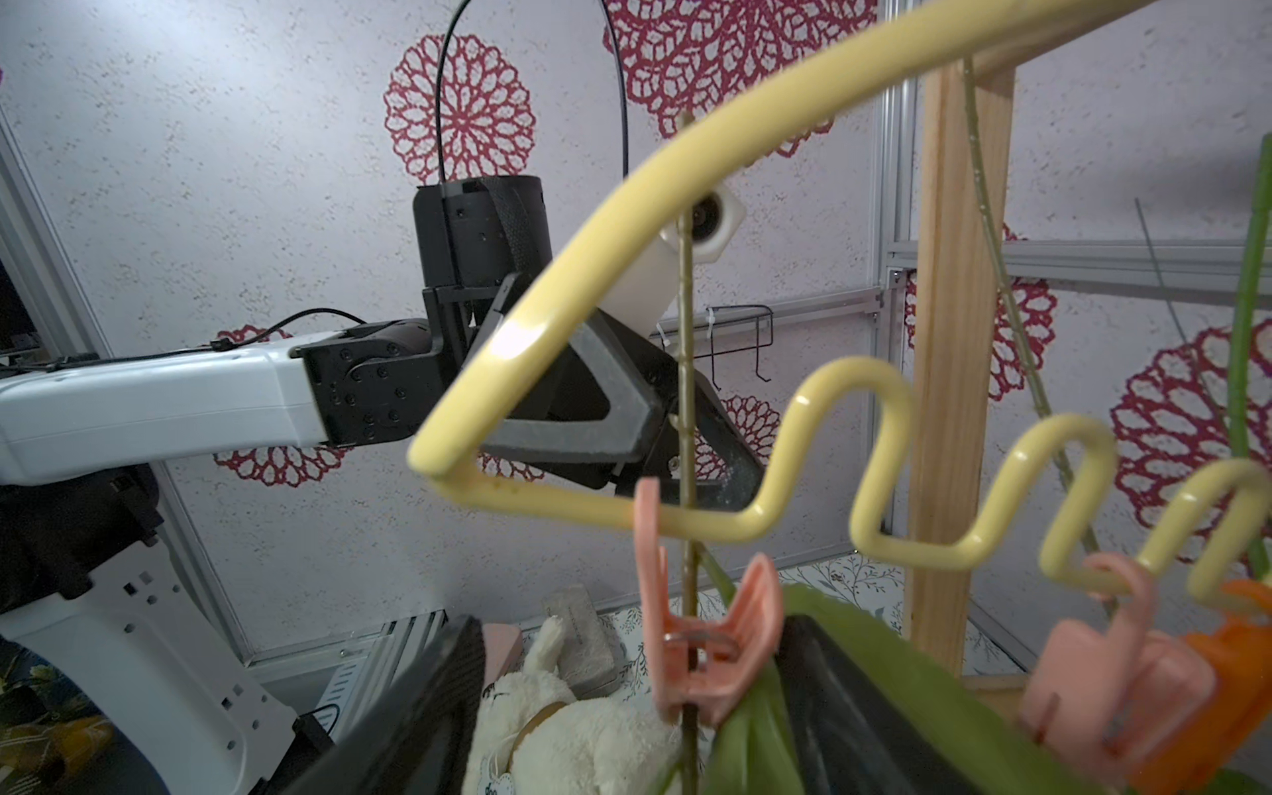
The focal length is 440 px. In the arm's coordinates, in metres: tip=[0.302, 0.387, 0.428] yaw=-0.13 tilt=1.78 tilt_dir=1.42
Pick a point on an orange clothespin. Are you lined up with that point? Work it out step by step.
Orange clothespin: at (739, 641)
Going straight down, the gripper lands at: (636, 663)
Offset right in the picture ≈ 0.022 m
Offset up in the picture ≈ 0.000 m
Picture right, in the arm's axes = (cos(yaw), sin(yaw)) = (cos(-0.13), sin(-0.13)) = (0.992, -0.130)
Picture up, in the arm's axes = (-sin(yaw), cos(yaw)) = (0.130, 0.992)
Move = offset right * picture right + offset up * picture up = 0.022 * (0.992, -0.130) + 0.000 * (0.130, 0.992) = (0.022, -0.003) m
New position = tip + move = (0.302, 0.387) + (0.022, -0.003) = (0.324, 0.384) m
Distance to move = sqrt(0.022^2 + (-0.003)^2) = 0.022 m
Lined up (within 0.02 m)? 0.022 >= 0.02, so no
